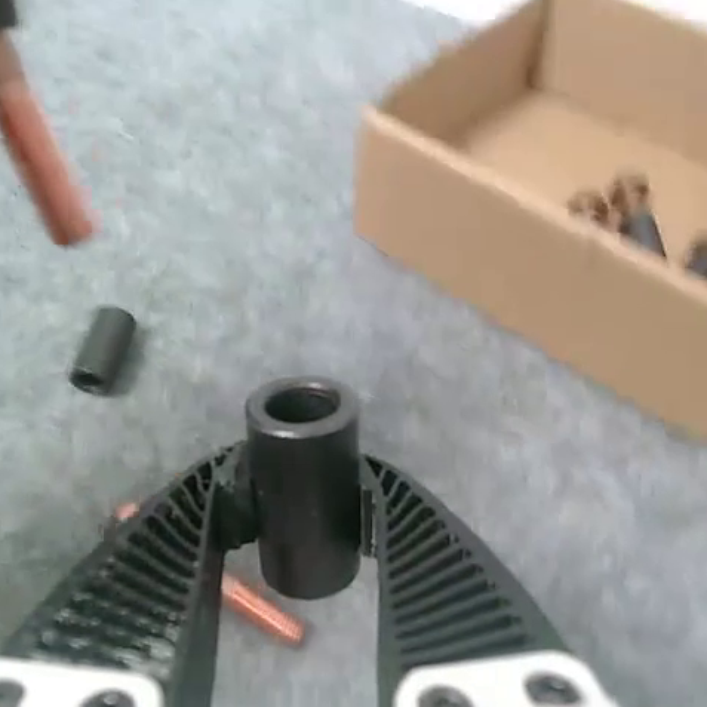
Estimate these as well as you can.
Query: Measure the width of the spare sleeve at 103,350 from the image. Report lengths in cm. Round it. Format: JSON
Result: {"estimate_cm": 2}
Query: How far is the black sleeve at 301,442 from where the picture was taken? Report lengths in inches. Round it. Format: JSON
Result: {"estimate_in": 4}
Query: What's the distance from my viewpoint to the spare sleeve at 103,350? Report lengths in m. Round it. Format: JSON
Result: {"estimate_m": 0.27}
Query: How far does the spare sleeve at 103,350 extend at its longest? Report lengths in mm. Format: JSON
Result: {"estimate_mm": 37}
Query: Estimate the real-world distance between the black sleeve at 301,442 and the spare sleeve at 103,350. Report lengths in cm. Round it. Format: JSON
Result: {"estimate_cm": 18}
